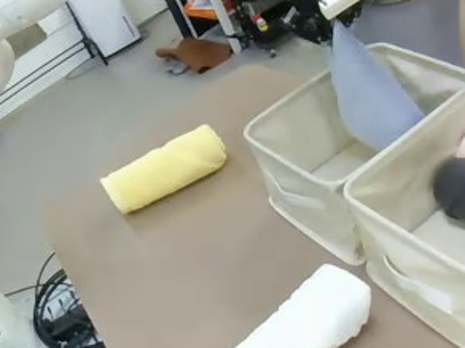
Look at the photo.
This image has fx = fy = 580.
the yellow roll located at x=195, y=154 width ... 7.9 cm
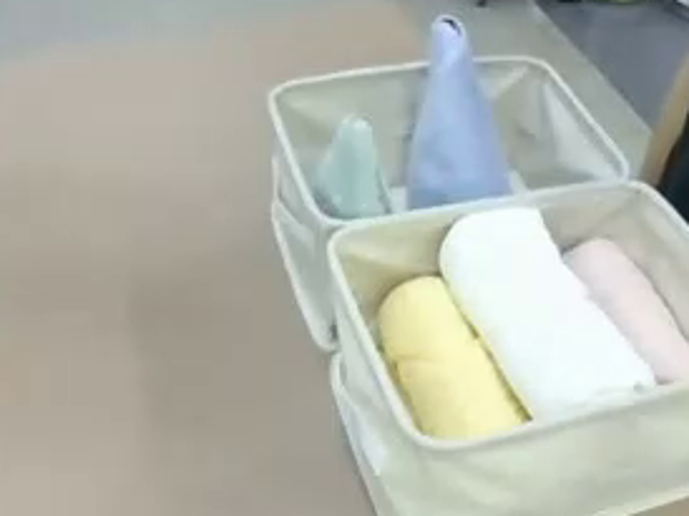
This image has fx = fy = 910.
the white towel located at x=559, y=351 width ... 8.2 cm
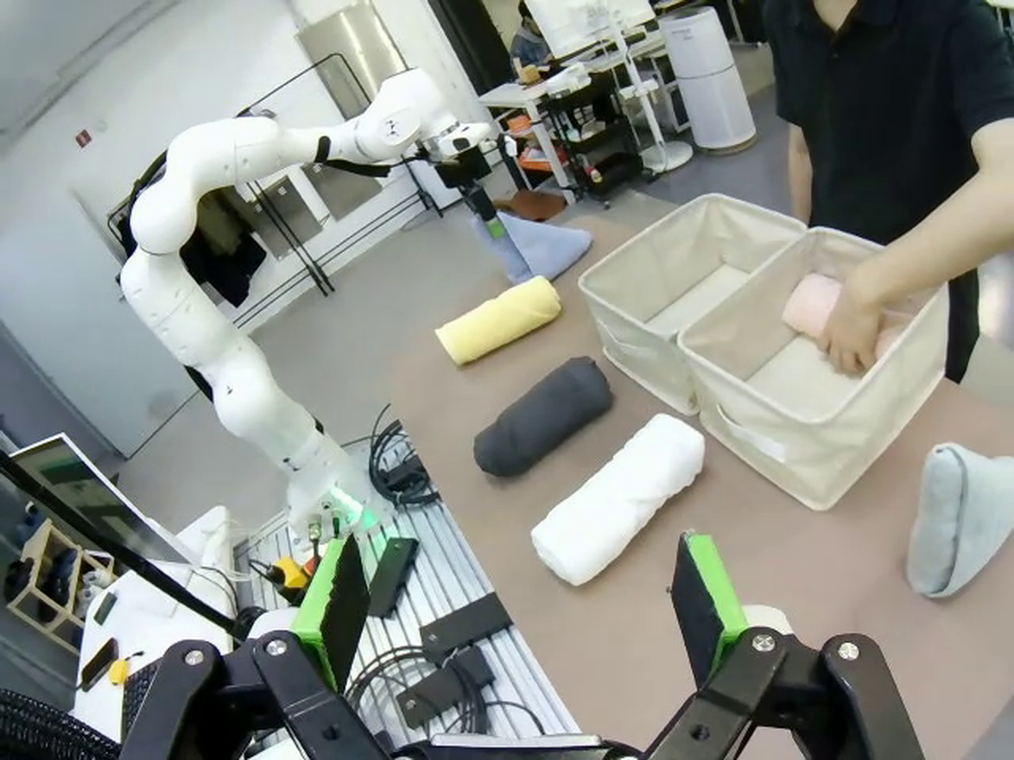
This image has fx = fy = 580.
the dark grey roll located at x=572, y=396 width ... 8.2 cm
